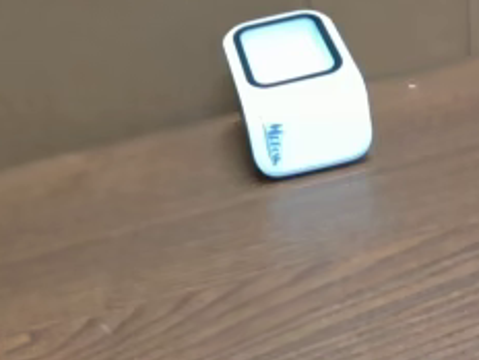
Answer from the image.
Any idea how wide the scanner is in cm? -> 9
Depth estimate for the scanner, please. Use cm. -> 48
